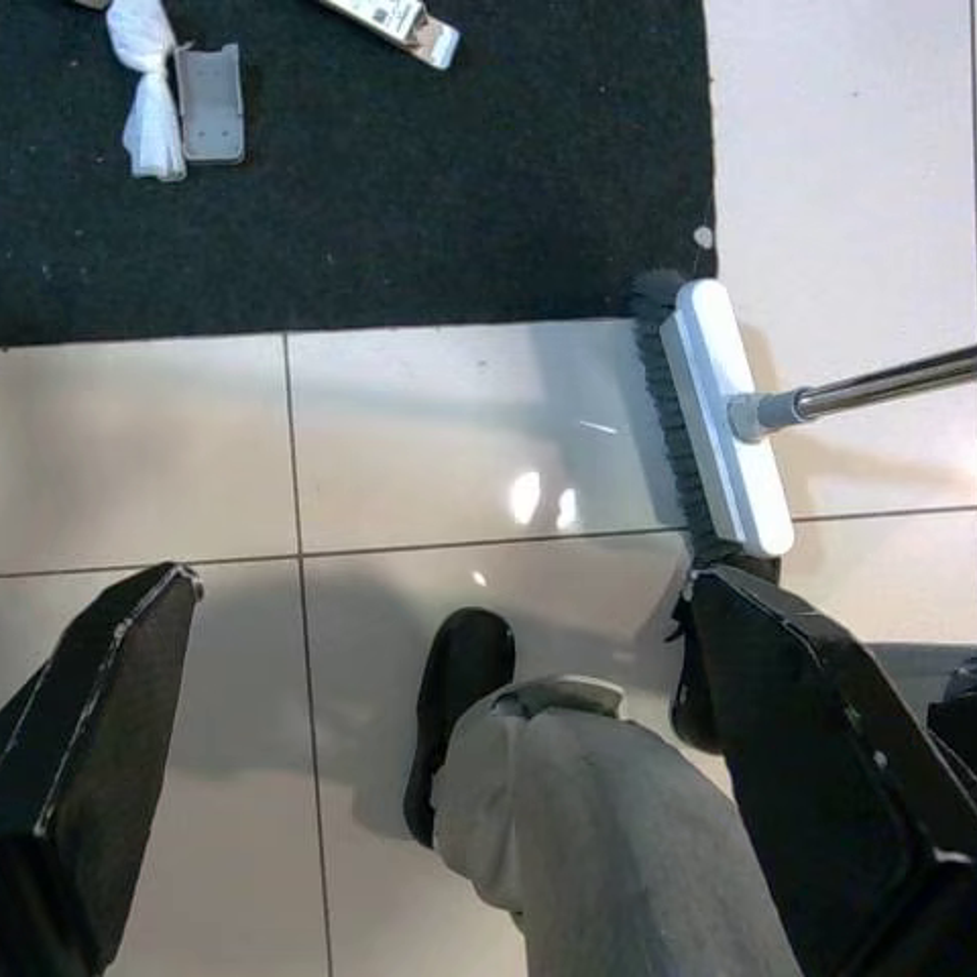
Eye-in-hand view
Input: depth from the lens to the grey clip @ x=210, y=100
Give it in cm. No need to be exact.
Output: 63 cm
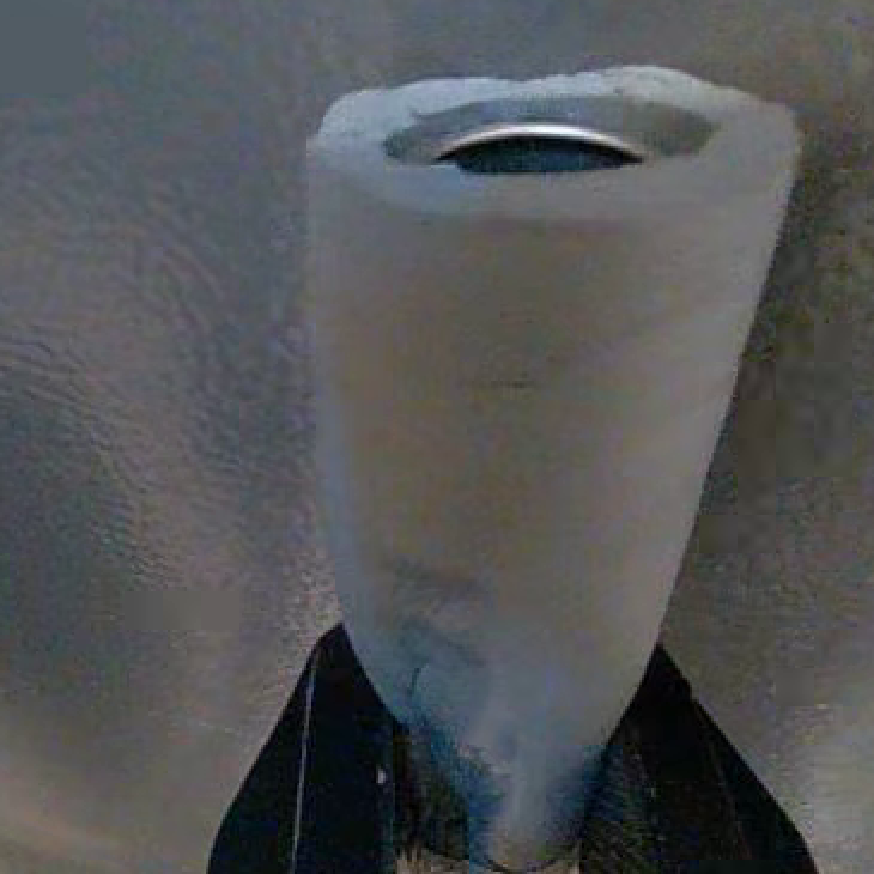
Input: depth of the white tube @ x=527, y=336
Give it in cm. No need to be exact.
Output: 5 cm
